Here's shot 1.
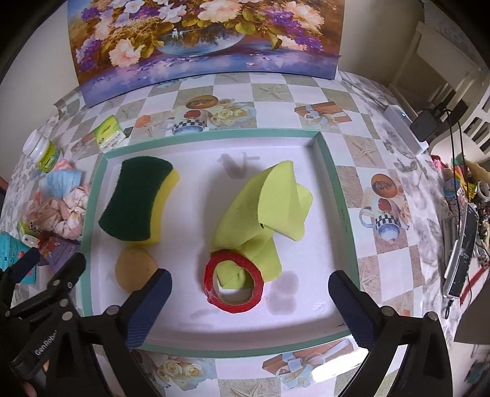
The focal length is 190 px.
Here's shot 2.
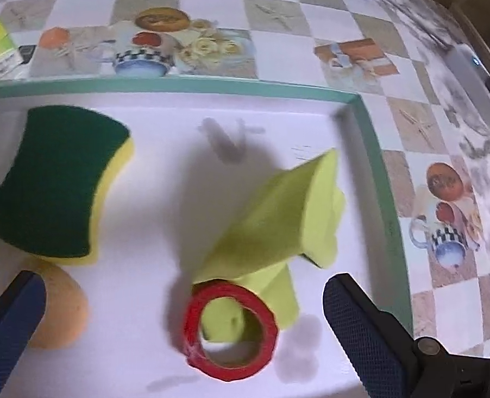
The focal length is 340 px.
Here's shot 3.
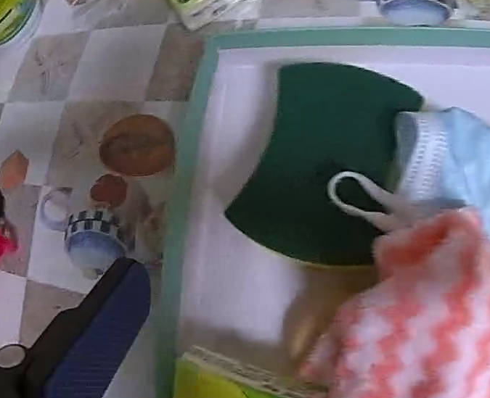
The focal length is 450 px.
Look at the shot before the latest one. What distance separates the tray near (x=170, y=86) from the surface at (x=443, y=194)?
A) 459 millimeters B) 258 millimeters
B)
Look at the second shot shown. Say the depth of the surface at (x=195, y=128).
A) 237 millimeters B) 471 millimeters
A)
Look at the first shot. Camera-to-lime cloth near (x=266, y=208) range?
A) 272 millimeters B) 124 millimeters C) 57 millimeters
B)
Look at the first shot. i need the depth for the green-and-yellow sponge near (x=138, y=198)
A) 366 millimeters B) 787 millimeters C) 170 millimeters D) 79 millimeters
C)
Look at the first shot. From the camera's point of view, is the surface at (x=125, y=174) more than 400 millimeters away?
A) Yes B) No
B)
